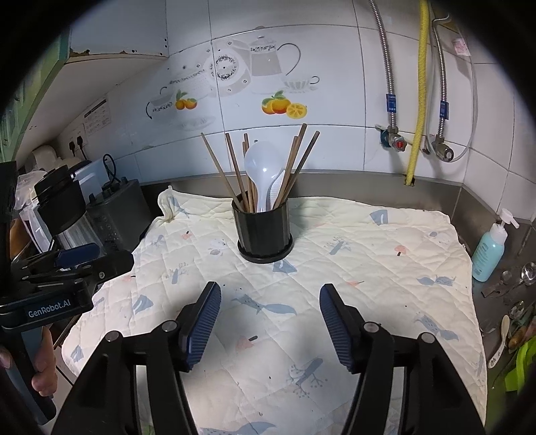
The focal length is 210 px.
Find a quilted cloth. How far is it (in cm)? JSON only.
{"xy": [268, 373], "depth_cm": 21.8}
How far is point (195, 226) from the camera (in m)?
0.522
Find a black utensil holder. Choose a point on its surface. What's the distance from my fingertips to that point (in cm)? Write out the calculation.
Where the fingertips would meet: pixel (270, 287), depth ~ 12.9 cm
Black utensil holder: pixel (265, 237), depth ~ 36.0 cm
Ahead = object depth - fingertip depth = 36.0 - 12.9 = 23.1 cm
Right of the fingertips ~ -0.8 cm
Down from the fingertips ~ -2.4 cm
Straight-line distance = sqrt(ahead**2 + right**2 + down**2) = sqrt(23.1**2 + (-0.8)**2 + (-2.4)**2) = 23.2 cm
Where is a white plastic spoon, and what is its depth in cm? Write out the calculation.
Location: (263, 162)
Edges: (251, 179), (282, 171)
Size in pixels = sqrt((282 - 251)**2 + (179 - 171)**2) = 32 px
True size ~ 6.3 cm
Depth = focal length * true size / size in pixels = 210 * 6.3 / 32 = 41.3 cm
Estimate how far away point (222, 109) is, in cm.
41.7
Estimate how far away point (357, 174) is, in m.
0.430
